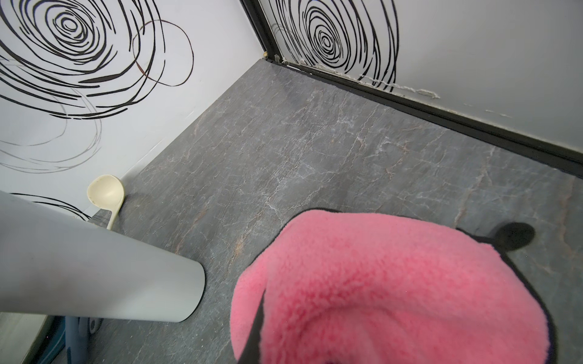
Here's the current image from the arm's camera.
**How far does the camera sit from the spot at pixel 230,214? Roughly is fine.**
29 cm.

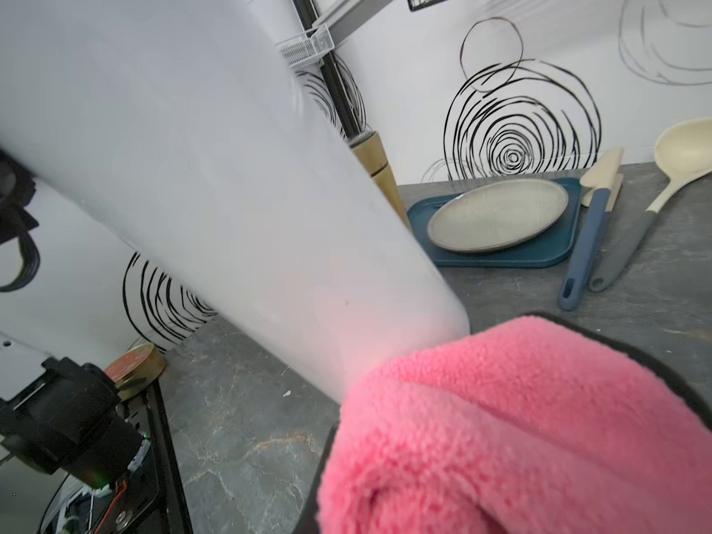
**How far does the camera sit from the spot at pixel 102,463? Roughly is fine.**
35 cm.

